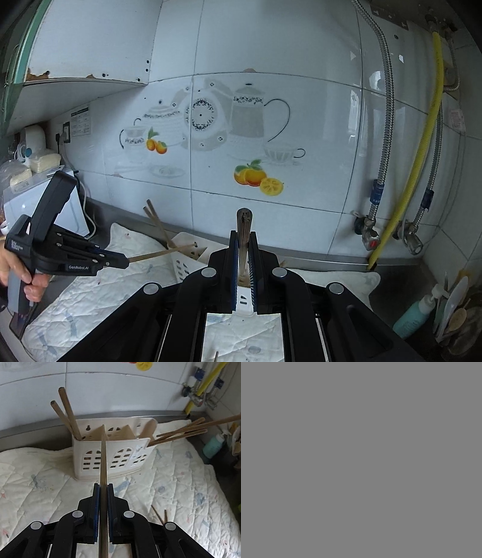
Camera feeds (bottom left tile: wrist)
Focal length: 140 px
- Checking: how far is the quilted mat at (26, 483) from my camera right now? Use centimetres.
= 26.9
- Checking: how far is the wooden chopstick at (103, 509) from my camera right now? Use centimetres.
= 10.2
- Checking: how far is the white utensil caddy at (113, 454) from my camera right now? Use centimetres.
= 26.7
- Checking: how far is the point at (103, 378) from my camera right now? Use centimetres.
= 24.7
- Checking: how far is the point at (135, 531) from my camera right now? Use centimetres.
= 6.8
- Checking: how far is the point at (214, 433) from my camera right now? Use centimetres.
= 53.8
